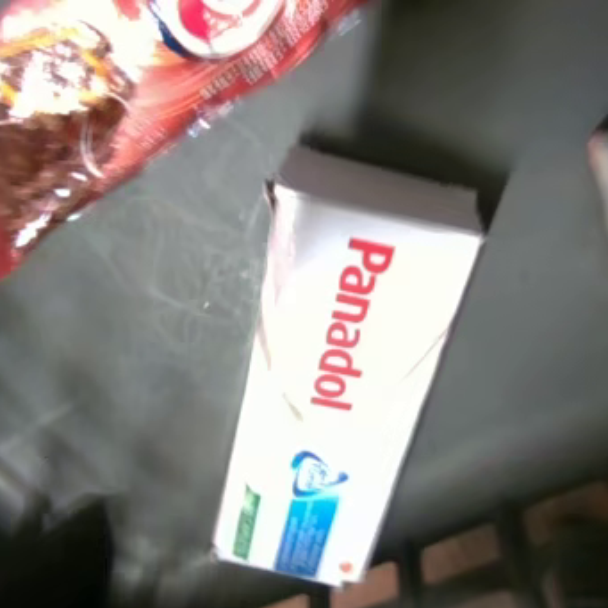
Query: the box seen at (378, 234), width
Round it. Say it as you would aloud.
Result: five centimetres
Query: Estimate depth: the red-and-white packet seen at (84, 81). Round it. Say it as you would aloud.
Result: thirteen centimetres
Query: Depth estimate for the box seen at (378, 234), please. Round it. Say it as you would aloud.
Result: thirteen centimetres
